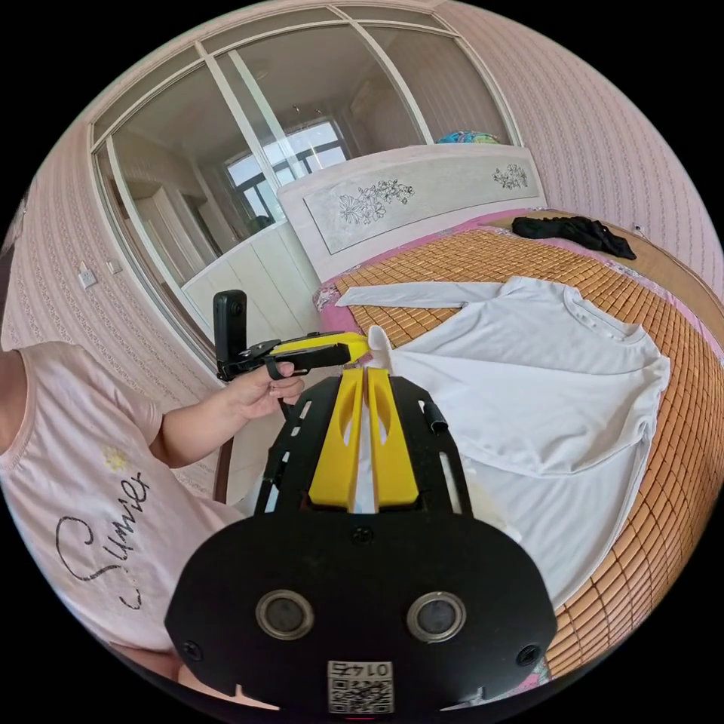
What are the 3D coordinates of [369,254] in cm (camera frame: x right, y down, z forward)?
(3.9, -61.2, 103.4)

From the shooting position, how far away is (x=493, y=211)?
1.01 meters

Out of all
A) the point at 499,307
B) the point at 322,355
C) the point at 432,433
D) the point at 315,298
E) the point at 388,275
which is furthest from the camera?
the point at 315,298

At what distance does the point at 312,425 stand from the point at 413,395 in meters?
0.05

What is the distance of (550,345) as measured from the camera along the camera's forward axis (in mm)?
323

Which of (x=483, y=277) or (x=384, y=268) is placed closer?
(x=483, y=277)

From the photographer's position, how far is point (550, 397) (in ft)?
0.83

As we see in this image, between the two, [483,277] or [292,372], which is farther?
[483,277]

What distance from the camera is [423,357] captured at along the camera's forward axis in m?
0.42

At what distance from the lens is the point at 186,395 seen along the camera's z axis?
117.8cm

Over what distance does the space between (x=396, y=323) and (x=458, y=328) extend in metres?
0.17

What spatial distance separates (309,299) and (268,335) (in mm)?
379

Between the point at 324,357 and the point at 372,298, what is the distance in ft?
1.75

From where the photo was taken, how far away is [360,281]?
33.55 inches

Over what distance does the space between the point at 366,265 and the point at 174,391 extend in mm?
1436

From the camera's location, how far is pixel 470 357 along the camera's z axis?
15.04 inches

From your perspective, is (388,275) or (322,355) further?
(388,275)

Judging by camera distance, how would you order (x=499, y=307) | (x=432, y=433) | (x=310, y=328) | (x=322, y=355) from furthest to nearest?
(x=310, y=328) > (x=499, y=307) > (x=322, y=355) > (x=432, y=433)

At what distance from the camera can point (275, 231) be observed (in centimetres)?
100.1

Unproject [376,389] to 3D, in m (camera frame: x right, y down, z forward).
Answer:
(0.007, 0.010, 0.105)

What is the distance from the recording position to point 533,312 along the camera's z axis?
394mm

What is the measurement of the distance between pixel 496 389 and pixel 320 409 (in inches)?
12.86

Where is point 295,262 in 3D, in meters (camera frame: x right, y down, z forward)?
(-0.392, -0.627, 1.122)
